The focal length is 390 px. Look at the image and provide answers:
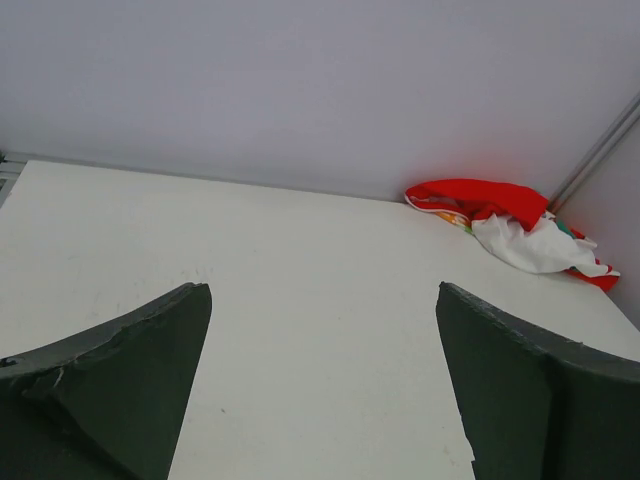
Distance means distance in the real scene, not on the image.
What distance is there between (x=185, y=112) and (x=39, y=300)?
1.199 ft

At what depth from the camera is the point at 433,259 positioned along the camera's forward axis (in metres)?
0.740

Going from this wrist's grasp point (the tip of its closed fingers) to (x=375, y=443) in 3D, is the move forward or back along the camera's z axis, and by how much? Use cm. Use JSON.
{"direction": "forward", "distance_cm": 29.7}

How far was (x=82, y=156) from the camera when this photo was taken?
67.2cm

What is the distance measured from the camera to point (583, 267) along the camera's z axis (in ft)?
2.634

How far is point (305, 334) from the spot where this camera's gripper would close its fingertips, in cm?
39.4

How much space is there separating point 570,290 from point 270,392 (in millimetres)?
669

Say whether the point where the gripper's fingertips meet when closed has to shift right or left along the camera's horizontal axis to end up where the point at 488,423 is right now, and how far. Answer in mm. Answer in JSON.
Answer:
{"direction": "right", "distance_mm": 44}

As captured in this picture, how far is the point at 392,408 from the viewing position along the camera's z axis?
19.12 inches

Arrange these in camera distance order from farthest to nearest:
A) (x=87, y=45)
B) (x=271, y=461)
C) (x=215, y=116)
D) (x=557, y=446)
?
(x=215, y=116)
(x=87, y=45)
(x=271, y=461)
(x=557, y=446)

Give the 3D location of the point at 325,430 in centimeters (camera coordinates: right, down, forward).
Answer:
(0.6, 21.1, 44.1)

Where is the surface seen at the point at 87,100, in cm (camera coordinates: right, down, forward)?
(-36.8, -22.7, 61.2)

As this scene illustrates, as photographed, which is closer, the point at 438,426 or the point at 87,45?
the point at 438,426

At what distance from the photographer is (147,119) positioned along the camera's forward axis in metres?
0.652

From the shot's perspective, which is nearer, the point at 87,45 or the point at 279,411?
the point at 279,411

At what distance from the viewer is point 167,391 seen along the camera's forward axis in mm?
111

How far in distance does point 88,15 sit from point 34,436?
2.132 feet

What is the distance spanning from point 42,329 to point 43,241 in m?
0.145

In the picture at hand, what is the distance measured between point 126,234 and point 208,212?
135mm

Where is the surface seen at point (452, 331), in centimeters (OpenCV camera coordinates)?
(4.4, 2.9, 13.0)

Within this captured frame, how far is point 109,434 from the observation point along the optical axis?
0.082 metres

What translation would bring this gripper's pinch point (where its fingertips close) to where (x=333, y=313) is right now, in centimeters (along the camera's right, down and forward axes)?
(1.9, 8.3, 42.1)

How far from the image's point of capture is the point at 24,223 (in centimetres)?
53.0

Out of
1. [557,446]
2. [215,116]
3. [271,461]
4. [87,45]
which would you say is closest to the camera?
[557,446]

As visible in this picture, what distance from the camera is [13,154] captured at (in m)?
0.643

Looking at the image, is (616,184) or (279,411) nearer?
(279,411)

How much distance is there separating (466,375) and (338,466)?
0.361 metres
